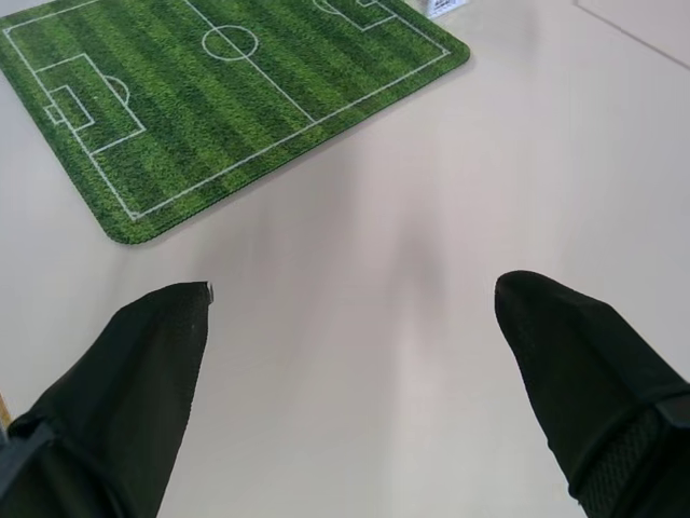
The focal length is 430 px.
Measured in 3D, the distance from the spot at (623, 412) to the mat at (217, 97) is 25.5 cm.
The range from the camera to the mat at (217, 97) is 25.5 cm.
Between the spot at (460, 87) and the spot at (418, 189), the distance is 9.1 cm.
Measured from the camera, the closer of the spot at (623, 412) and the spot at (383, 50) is the spot at (623, 412).
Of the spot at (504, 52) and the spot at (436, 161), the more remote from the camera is the spot at (504, 52).
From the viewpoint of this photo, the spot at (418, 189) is 22.0 cm away.
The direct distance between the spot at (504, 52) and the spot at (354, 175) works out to 15.3 cm.
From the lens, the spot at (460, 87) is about 26.6 cm away.
